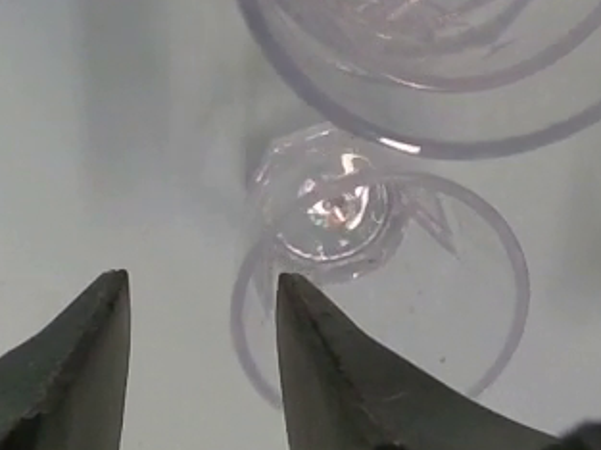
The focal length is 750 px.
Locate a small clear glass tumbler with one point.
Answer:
[383,266]

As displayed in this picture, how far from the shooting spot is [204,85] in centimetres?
20.8

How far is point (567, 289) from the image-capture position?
0.249m

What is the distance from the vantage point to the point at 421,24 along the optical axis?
0.210 meters

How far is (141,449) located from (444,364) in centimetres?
10.5

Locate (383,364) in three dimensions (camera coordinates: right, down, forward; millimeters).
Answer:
(10, 18, 100)

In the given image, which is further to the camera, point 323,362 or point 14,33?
point 14,33

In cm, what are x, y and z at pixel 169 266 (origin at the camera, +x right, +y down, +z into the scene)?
(-4.0, 1.3, 22.8)

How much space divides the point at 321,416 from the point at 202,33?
135mm

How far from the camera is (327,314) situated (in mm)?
119

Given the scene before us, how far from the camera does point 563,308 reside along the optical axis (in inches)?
9.91

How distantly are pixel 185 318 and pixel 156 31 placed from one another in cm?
8.9

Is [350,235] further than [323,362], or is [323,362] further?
[350,235]

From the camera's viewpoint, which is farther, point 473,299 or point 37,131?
point 473,299

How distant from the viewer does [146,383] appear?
24.2cm

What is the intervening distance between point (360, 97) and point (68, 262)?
100 mm

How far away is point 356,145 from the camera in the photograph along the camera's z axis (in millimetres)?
221

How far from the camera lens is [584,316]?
0.254 metres
